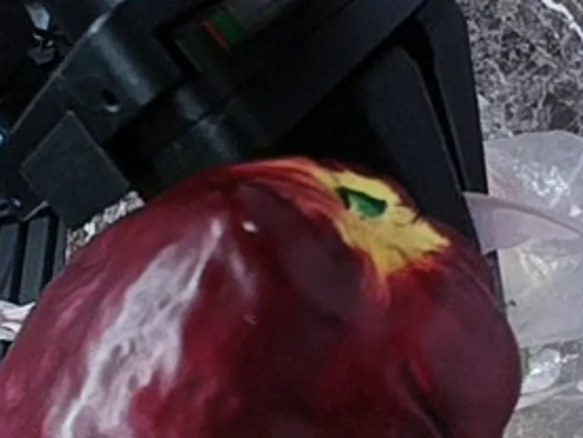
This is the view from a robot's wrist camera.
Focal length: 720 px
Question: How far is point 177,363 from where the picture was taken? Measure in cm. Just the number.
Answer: 6.8

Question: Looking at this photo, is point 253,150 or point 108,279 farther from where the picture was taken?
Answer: point 253,150

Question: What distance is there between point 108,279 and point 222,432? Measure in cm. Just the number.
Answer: 2.1

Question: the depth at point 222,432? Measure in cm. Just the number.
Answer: 6.6

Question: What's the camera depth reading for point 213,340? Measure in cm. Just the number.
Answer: 6.8

